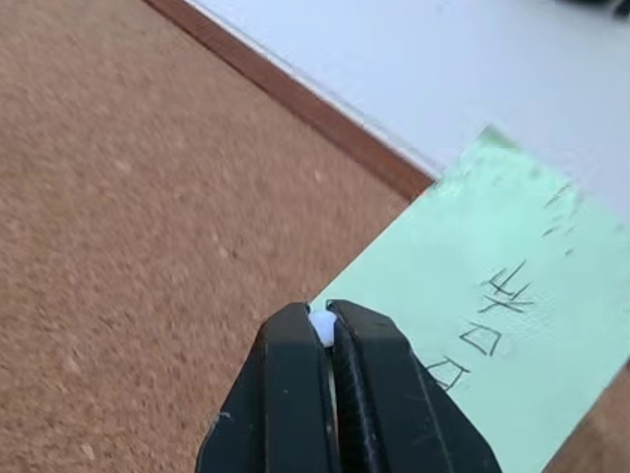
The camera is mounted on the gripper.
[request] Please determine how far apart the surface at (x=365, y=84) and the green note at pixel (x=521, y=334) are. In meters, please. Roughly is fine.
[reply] 0.20 meters
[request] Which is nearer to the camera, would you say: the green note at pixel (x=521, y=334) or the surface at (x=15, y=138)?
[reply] The green note at pixel (x=521, y=334)
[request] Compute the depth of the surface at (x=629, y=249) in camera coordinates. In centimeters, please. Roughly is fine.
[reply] 14 centimeters
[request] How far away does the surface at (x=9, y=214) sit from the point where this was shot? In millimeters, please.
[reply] 182 millimeters
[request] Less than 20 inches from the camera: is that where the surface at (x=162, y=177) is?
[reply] Yes
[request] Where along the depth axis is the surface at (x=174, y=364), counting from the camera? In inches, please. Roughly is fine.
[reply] 6 inches
